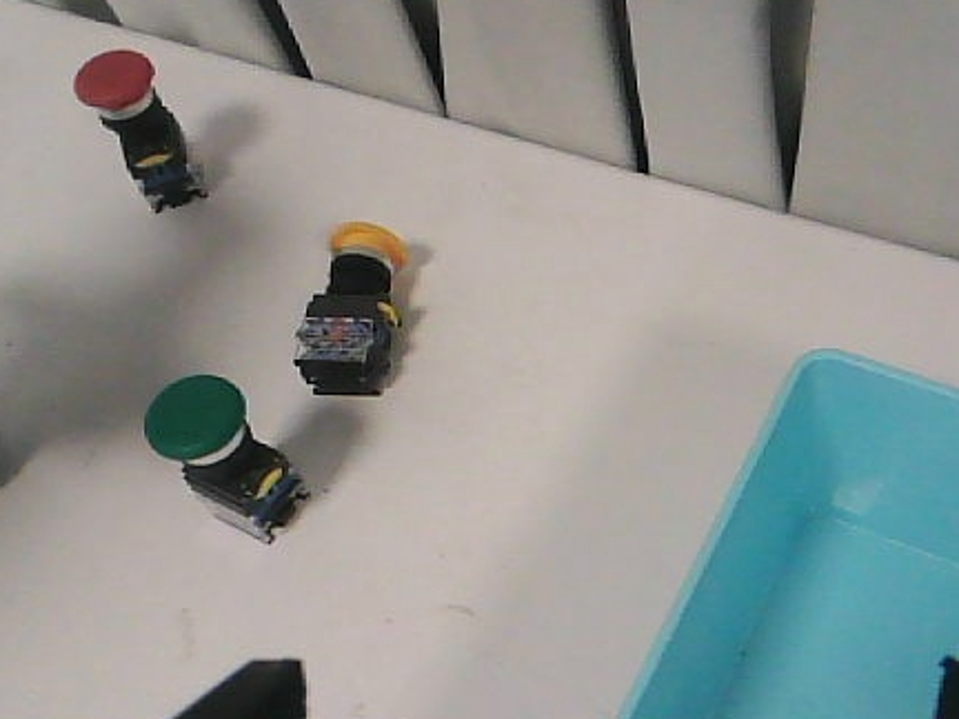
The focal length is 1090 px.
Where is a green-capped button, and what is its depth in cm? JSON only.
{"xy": [194, 418], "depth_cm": 42.4}
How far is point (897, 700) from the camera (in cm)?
42.1
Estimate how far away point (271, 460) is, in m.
0.454
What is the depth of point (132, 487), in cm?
50.2
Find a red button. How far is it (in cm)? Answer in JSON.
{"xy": [116, 78], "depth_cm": 53.5}
